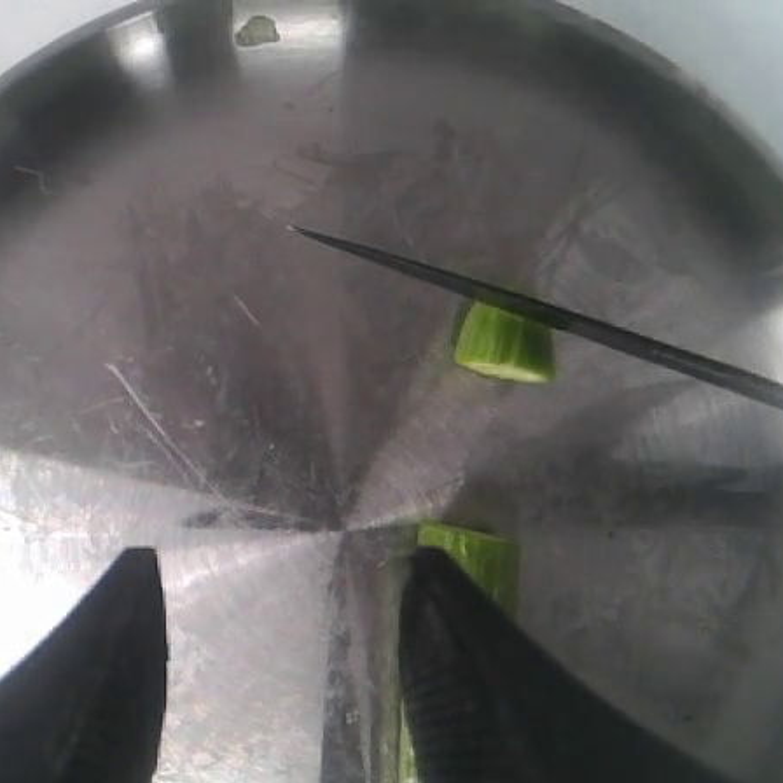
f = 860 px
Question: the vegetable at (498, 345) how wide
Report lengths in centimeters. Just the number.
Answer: 1.5

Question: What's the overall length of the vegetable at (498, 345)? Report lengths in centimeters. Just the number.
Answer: 2.4

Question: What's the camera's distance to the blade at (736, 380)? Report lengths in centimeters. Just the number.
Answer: 20.6

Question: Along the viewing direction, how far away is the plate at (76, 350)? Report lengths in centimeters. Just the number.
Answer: 20.5

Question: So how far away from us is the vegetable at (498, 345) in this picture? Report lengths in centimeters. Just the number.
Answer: 19.7

